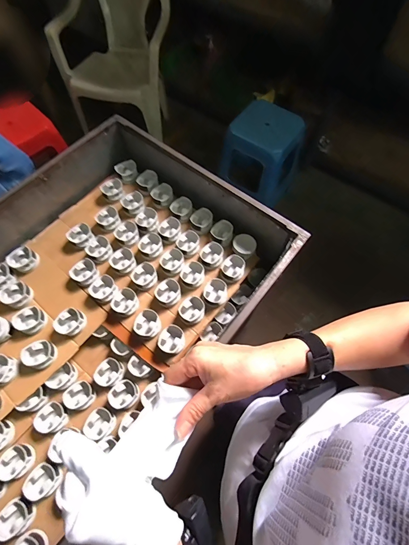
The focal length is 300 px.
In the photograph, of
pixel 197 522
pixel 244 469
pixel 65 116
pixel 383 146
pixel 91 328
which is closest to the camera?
pixel 197 522

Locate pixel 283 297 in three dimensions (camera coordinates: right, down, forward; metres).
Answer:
(0.382, 0.123, 1.446)

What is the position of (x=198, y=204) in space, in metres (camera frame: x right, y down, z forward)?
(-0.021, -0.236, 1.035)

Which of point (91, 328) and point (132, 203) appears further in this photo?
point (132, 203)

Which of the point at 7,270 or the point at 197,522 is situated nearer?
the point at 197,522

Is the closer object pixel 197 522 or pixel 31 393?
pixel 197 522

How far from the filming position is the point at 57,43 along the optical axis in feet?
4.413

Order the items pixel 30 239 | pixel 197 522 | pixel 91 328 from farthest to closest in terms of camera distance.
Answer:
pixel 30 239, pixel 91 328, pixel 197 522

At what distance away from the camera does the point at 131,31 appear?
1.482 m

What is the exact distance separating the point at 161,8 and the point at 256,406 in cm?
176.3

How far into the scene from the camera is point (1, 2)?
123.4 cm

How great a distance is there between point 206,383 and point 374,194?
1.627 m

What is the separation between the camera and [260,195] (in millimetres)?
1461

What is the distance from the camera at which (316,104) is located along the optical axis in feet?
4.904

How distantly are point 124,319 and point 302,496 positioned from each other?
0.717 m

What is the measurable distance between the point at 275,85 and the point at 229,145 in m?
0.536

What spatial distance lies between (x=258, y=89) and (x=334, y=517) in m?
1.866

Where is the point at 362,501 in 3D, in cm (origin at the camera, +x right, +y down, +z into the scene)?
(10.8, 15.6, 20.3)

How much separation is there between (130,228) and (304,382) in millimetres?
775

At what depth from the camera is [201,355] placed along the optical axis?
33.0 centimetres

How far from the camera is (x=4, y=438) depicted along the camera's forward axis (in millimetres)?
776

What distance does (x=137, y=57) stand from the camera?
151.3cm

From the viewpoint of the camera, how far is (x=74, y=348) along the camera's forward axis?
0.857 m
